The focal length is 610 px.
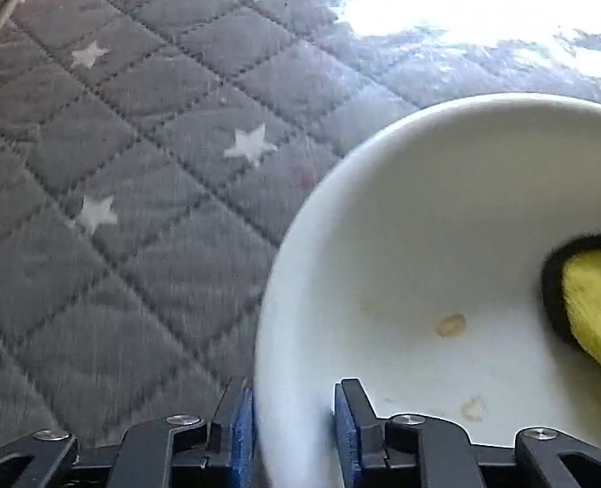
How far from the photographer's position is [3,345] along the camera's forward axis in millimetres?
216

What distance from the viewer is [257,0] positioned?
35.4 centimetres

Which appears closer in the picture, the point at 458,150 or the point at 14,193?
the point at 458,150

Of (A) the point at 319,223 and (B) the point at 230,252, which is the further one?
(B) the point at 230,252

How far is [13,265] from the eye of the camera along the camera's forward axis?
238 millimetres

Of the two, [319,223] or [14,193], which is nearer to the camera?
[319,223]

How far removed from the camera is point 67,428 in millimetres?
196

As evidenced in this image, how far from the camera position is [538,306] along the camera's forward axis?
194 millimetres

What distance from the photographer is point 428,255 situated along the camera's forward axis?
0.612 ft

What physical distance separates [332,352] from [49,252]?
0.470 ft

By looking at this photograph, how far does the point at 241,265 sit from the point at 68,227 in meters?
0.080

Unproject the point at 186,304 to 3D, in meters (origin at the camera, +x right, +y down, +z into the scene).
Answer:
(-0.043, 0.023, 0.226)

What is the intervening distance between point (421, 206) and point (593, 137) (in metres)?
0.070

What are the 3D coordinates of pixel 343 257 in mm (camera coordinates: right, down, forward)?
(12, 4, 173)

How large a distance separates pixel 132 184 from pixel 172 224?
32 mm

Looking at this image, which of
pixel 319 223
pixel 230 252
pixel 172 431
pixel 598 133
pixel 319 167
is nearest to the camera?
pixel 172 431

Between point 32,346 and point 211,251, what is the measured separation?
0.081m

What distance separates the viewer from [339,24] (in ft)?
1.100

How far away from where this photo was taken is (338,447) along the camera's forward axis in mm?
135

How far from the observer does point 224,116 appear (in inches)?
11.37

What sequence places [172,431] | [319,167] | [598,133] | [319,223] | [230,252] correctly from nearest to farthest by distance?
1. [172,431]
2. [319,223]
3. [598,133]
4. [230,252]
5. [319,167]

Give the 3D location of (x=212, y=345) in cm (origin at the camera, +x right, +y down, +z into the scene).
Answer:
(-3.2, 3.7, 21.5)

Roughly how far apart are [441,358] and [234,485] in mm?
97
